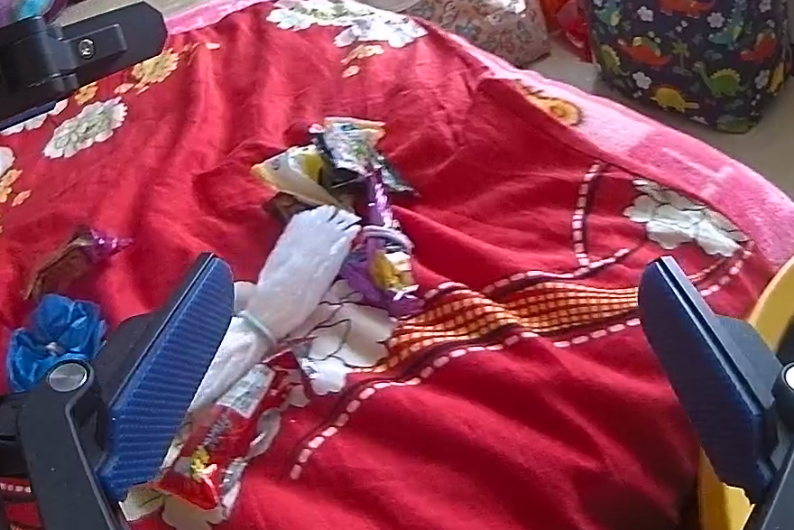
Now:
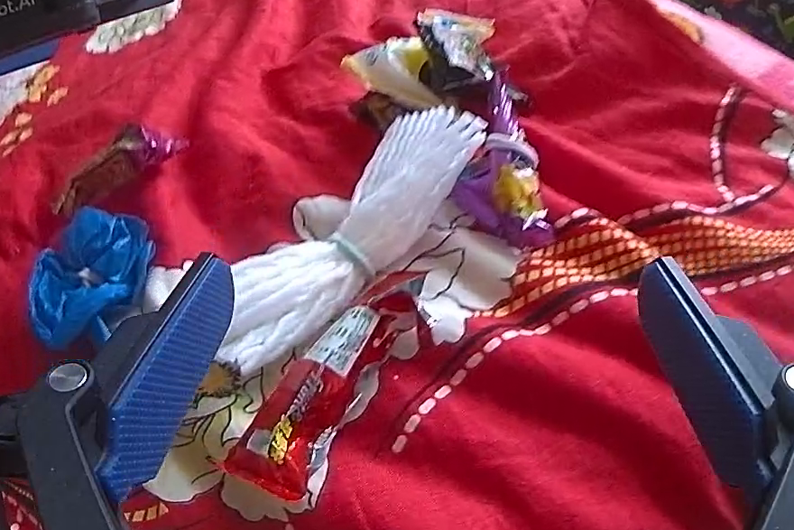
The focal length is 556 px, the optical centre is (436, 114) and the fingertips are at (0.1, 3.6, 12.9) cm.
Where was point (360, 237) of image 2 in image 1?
[261, 312]
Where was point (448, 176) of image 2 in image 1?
[330, 261]
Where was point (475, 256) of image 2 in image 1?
[357, 325]
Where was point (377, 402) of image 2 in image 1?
[278, 440]
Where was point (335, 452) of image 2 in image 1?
[245, 478]
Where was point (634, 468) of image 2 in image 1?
[492, 491]
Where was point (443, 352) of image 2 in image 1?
[328, 400]
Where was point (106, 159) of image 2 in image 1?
[64, 255]
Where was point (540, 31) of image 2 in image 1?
[427, 128]
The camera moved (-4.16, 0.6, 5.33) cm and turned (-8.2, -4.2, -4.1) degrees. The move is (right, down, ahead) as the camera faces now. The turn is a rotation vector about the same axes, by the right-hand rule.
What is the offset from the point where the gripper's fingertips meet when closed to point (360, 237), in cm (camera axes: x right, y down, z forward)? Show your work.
In image 1: (261, 312)
Lens distortion: too large to triangulate
Depth ≈ 21.1 cm
Right of the camera = (x - centre x) · depth / focal length = (360 - 436) · 21.1 / 556 = -2.9 cm
Down from the camera = (y - centre y) · depth / focal length = (237 - 114) · 21.1 / 556 = 4.7 cm
Offset = (right, down, depth) - fingertips = (-2.9, 4.7, 21.1) - (0.1, 3.6, 12.9) = (-3.0, 1.1, 8.2) cm
Between the fingers? no
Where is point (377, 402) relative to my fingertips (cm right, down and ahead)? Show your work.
In image 1: (278, 440)
Lens distortion: too large to triangulate
Depth ≈ 17.5 cm
Right of the camera ≈ -2.1 cm
Down from the camera ≈ 10.1 cm
Offset = (right, down, depth) - fingertips = (-2.1, 10.1, 17.5) - (0.1, 3.6, 12.9) = (-2.2, 6.5, 4.6) cm
Between the fingers? no
